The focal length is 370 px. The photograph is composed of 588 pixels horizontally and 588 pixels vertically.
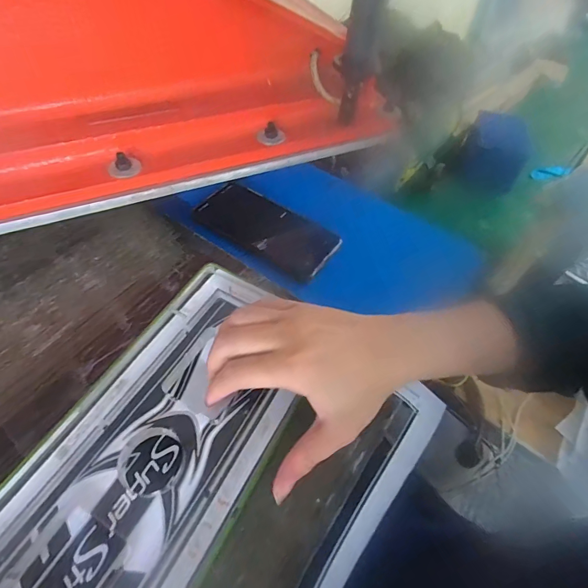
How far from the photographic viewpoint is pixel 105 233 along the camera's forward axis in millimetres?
389

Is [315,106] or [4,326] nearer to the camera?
[4,326]

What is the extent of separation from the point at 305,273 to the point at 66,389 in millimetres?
234

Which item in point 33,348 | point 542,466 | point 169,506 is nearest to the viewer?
point 169,506

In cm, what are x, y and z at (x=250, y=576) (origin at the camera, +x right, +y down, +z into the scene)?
(-2.7, 17.2, 22.8)

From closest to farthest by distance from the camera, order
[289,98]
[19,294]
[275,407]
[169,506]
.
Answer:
[169,506] → [275,407] → [19,294] → [289,98]

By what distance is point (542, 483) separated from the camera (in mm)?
603

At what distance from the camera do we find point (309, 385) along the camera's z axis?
0.238 meters

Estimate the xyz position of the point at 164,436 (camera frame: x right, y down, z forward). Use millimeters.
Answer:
(-93, 102, 269)

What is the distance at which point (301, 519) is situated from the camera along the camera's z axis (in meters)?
0.248

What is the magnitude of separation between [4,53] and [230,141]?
19.5 centimetres

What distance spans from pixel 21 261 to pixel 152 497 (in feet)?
0.867

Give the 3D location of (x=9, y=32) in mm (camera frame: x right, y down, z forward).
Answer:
(-229, -210, 301)

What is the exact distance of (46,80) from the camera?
33.8 cm

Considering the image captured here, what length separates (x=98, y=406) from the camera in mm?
272

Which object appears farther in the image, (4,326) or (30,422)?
(4,326)

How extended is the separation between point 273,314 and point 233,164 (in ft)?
0.652

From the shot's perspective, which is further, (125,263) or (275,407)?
(125,263)

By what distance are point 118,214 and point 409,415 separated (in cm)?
35.2

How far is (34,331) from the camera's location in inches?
12.55

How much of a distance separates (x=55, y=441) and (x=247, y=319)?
154 millimetres

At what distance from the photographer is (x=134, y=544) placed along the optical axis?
0.227 m

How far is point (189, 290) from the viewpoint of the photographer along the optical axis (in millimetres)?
332
